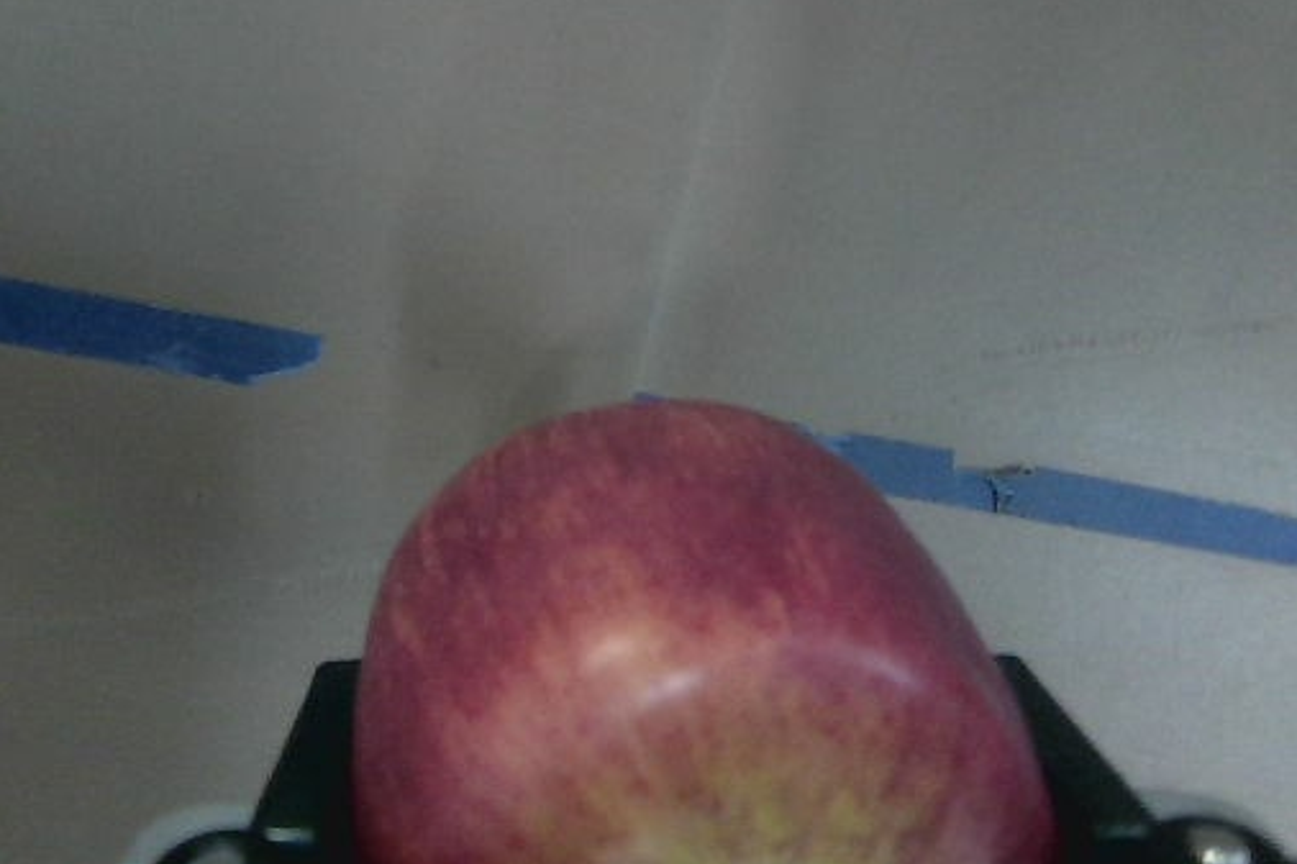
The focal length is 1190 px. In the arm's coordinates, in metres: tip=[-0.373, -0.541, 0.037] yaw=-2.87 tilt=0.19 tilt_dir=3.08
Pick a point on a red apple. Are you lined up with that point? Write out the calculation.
Red apple: at (672, 657)
Spot straight below the gripper: (665, 702)
Offset right in the image ~ -0.004 m
Offset up in the image ~ 0.018 m
Image right, in the arm's axes = (cos(yaw), sin(yaw)) = (cos(-2.87), sin(-2.87)) = (-0.963, -0.268)
Image up, in the arm's axes = (-sin(yaw), cos(yaw)) = (0.268, -0.963)
Move = offset right * image right + offset up * image up = -0.004 * (-0.963, -0.268) + 0.018 * (0.268, -0.963) = (0.009, -0.016) m
Goal = tip + move = (-0.373, -0.541) + (0.009, -0.016) = (-0.364, -0.557) m
Length of the move = sqrt(0.009**2 + (-0.016)**2) = 0.018 m
Lined up (within 0.02 m)? 0.018 < 0.02, so yes
